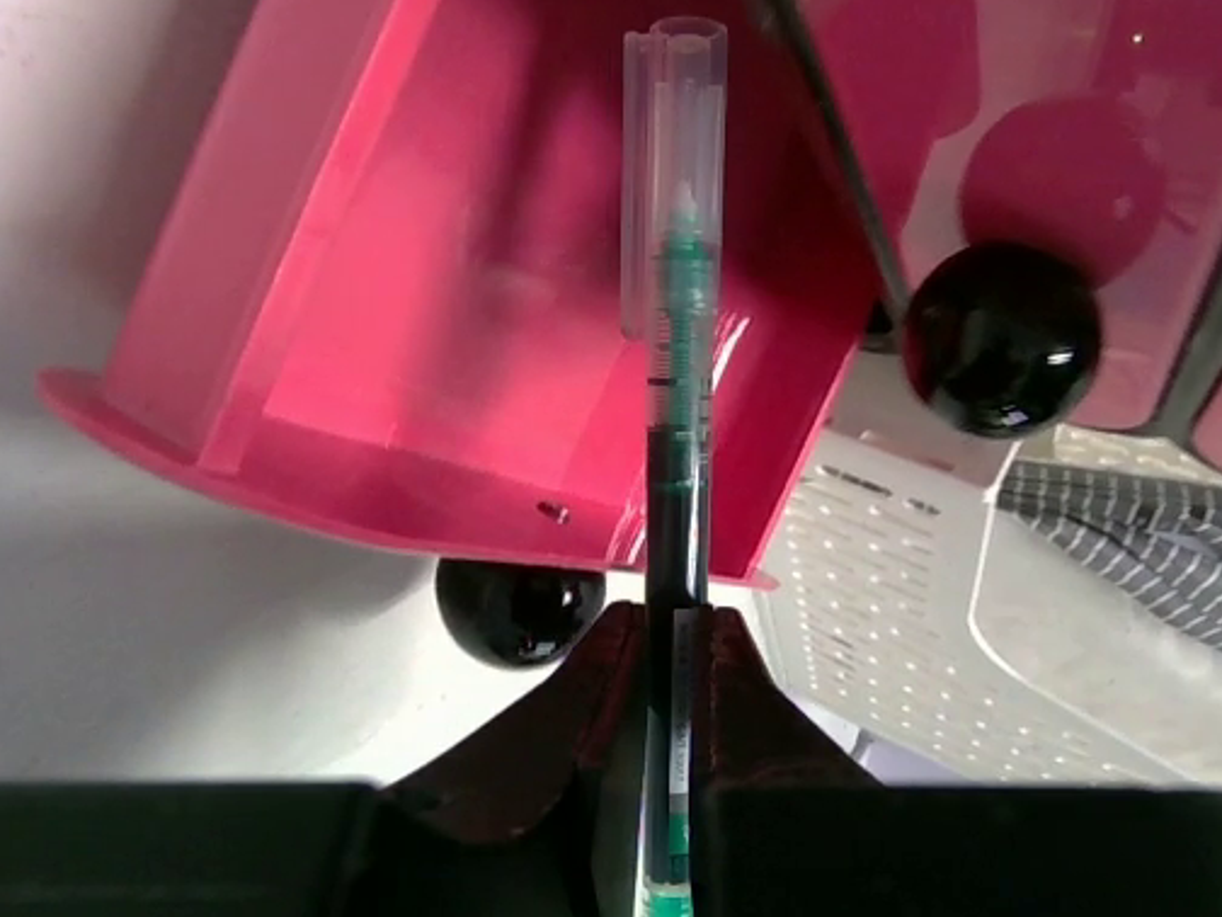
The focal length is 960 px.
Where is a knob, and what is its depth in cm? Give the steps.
Pixel: (1000, 352)
Edge pixels: (903, 340), (1099, 340)
Span in pixels = 1099 - 903 = 196 px
Actual span ≈ 2.9 cm
Depth = focal length · actual span / span in pixels = 960 · 2.9 / 196 = 14.2 cm
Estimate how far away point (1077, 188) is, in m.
0.12
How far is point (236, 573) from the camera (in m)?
0.15
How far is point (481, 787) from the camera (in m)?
0.08
